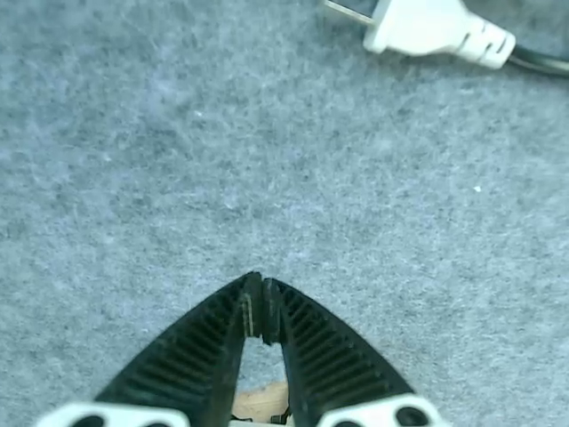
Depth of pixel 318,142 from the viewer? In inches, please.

About 5.0 inches

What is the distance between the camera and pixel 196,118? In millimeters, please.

About 125 millimeters

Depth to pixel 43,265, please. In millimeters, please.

About 154 millimeters

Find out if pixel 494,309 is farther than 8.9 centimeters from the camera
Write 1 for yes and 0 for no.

1

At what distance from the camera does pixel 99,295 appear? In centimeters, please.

About 16.0 centimeters

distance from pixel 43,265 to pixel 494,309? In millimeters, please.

About 176 millimeters

